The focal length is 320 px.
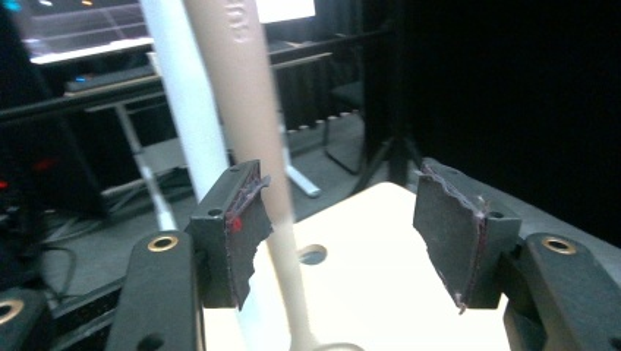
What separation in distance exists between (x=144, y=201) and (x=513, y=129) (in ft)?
6.423

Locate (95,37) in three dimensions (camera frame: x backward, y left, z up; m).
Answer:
(-1.597, 1.084, 0.701)

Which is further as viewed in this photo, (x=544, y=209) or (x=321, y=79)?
(x=321, y=79)

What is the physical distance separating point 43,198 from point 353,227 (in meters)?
2.013

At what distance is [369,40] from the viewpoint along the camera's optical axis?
1.268 metres

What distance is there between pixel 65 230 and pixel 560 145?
2.352 meters

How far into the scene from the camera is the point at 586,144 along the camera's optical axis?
3.604ft

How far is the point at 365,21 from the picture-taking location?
1346 millimetres

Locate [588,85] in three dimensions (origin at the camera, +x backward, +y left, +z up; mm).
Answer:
(-1043, -924, 297)

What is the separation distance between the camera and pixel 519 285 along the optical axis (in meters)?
0.067

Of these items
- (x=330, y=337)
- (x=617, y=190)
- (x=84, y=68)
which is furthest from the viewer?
(x=84, y=68)

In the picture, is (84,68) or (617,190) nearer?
(617,190)

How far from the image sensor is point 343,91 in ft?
5.835

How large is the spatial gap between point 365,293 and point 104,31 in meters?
1.853

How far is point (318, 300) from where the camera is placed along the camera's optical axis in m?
0.439

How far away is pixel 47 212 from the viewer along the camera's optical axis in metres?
1.845

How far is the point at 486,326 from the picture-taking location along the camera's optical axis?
38.2cm

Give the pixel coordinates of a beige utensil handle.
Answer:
[252, 138]
